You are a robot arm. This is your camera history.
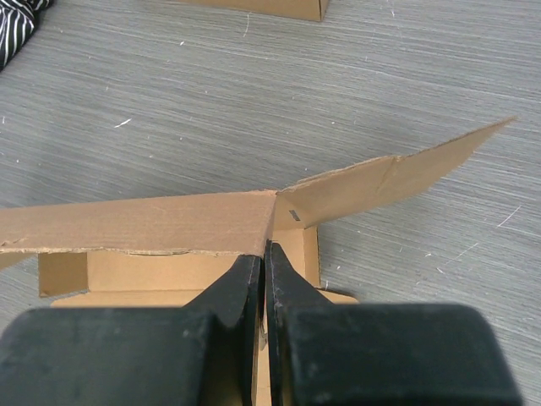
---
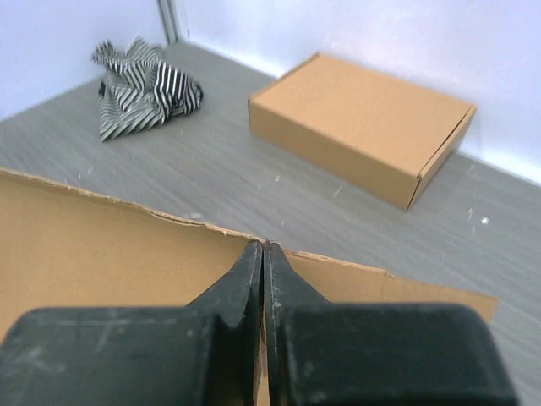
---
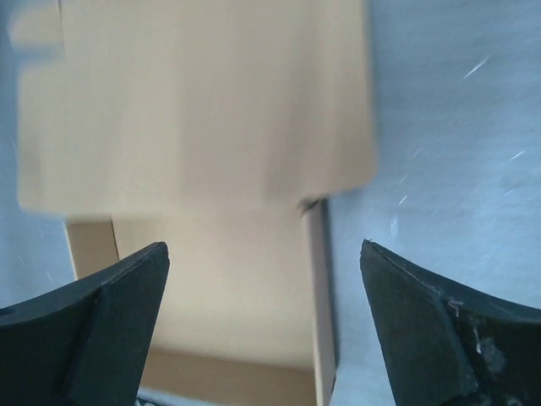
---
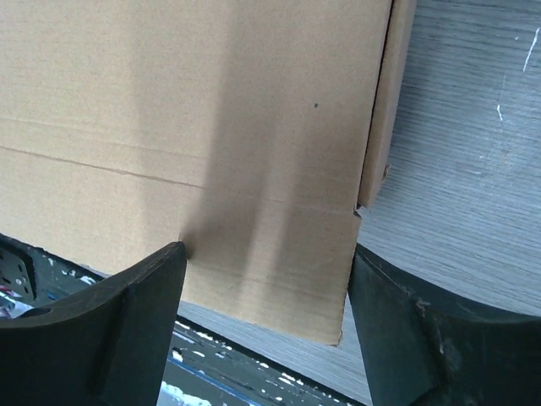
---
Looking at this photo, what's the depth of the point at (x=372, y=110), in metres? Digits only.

0.11

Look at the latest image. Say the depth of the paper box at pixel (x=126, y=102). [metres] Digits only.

0.14

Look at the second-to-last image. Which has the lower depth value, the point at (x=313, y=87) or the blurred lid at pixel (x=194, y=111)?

point at (x=313, y=87)

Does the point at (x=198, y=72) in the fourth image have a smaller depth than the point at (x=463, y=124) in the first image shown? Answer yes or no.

Yes

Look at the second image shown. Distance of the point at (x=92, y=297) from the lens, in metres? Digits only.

0.20

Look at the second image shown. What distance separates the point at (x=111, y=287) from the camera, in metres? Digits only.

0.20

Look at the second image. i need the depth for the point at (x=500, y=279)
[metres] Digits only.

0.35

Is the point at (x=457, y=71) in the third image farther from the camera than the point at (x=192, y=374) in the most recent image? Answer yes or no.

No

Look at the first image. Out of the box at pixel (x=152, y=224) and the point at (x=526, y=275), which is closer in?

box at pixel (x=152, y=224)

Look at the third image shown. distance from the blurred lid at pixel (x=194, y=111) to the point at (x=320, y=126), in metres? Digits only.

0.13

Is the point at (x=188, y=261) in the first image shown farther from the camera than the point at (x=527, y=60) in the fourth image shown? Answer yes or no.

Yes

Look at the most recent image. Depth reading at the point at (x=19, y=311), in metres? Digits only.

0.44

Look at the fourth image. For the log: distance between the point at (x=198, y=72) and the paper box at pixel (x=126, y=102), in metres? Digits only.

0.04

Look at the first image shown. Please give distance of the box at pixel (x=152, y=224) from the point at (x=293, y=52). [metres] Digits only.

0.30

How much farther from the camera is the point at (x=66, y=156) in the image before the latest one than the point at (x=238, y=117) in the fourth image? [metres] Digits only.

0.27

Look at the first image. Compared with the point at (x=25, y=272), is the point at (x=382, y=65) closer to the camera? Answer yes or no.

Yes

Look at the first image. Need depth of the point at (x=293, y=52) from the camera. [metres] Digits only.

0.38

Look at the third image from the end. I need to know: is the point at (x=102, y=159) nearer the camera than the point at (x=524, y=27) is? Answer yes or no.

No

